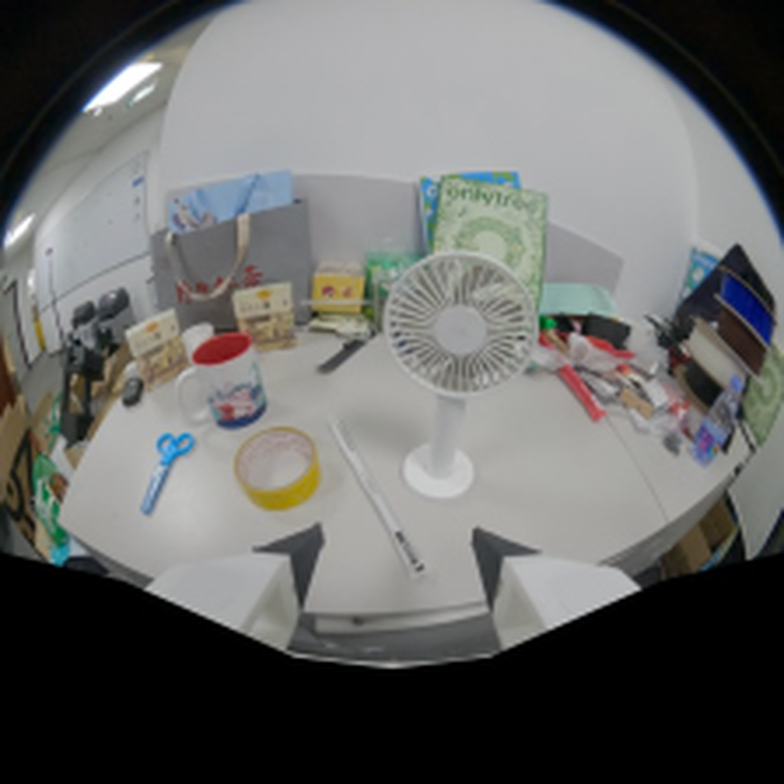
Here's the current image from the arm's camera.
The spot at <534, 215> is 9.7 inches above the table.
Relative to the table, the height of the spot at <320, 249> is 5.5 inches.
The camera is 9.7 inches above the table.
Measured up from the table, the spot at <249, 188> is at 11.6 inches.
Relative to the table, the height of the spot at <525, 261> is 6.1 inches.
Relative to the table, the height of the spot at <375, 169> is 12.2 inches.
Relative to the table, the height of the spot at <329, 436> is 0.0 inches.
